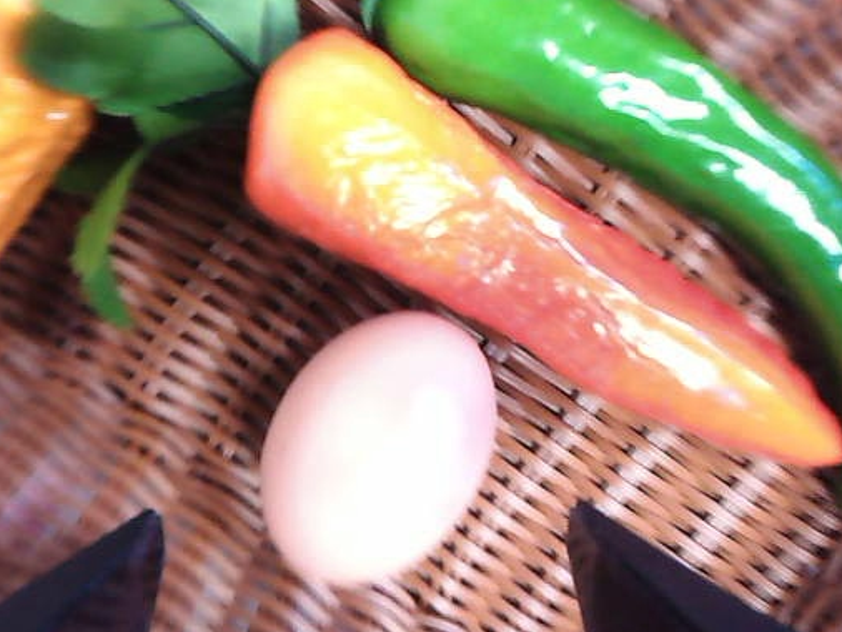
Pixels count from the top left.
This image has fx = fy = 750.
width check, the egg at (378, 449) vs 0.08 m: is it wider Nope
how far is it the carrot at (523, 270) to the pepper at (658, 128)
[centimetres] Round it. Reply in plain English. The distance from the carrot at (523, 270) to the pepper at (658, 128) is 3 cm.
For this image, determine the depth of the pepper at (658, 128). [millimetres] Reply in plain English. The pepper at (658, 128) sits 137 mm from the camera.
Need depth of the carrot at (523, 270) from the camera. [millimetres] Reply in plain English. The carrot at (523, 270) appears at a camera distance of 141 mm.
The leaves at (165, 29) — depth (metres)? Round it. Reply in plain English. The z-distance from the camera to the leaves at (165, 29) is 0.14 m.
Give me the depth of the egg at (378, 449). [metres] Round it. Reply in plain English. The egg at (378, 449) lies at roughly 0.14 m from the camera.
